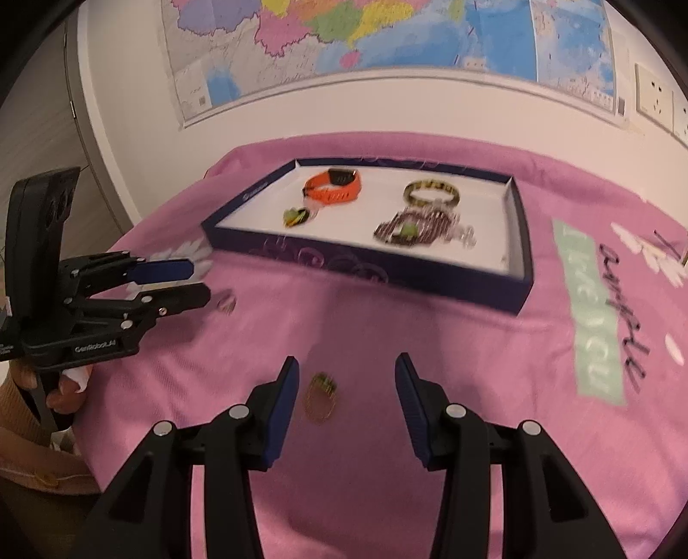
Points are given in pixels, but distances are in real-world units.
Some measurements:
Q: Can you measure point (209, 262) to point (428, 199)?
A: approx. 24.0 centimeters
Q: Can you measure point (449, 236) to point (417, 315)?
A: approx. 8.8 centimeters
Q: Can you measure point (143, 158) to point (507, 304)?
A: approx. 115.1 centimeters
